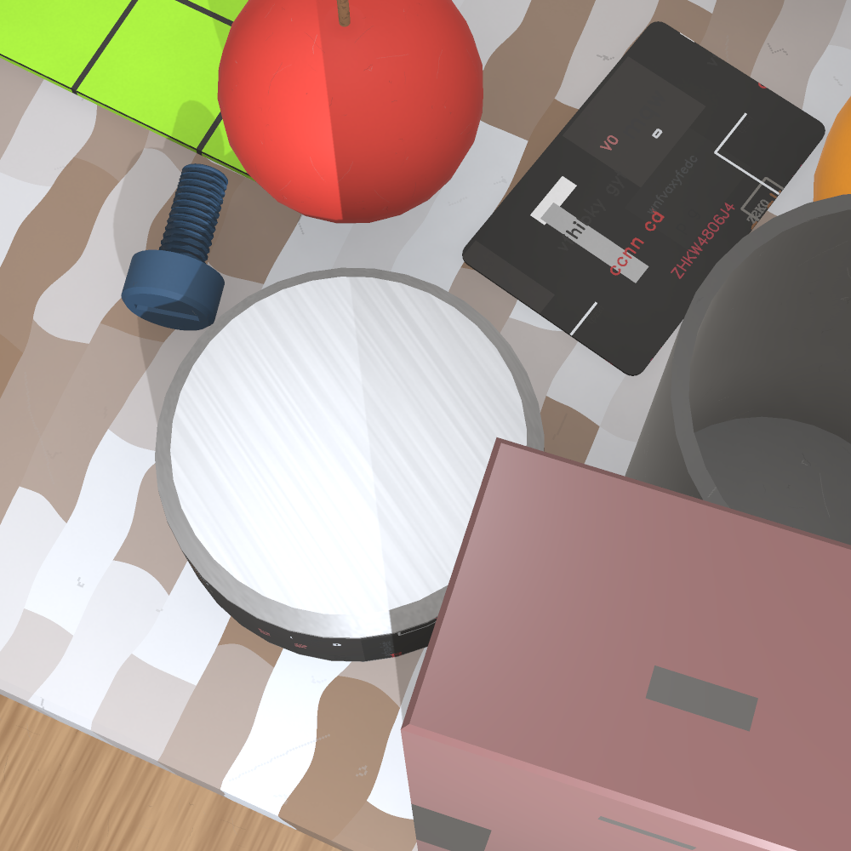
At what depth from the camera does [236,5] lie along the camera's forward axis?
0.422 m

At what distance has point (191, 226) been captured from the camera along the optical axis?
1.269 feet

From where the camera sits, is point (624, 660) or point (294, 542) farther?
point (294, 542)

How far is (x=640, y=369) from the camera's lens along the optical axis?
1.282ft

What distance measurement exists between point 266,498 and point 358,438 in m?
0.024

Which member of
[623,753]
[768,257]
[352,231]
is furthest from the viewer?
[352,231]

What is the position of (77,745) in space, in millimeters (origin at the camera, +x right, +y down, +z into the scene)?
(-275, 253, 1280)

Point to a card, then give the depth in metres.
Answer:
(643, 196), 0.406 metres

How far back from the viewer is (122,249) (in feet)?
1.322

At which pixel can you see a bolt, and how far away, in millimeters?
(179, 263), 377 millimeters

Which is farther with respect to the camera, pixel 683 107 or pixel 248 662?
pixel 683 107

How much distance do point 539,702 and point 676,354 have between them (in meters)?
0.101

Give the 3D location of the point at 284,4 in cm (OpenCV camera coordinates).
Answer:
(-3.1, -9.3, 35.9)

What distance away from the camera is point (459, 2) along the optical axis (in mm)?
425

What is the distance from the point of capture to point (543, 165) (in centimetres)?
40.9

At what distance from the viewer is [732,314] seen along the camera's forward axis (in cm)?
30.6

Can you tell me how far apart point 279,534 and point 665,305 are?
11.7cm

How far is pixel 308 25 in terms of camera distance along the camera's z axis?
0.355 meters

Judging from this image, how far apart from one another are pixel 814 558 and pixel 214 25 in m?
0.279
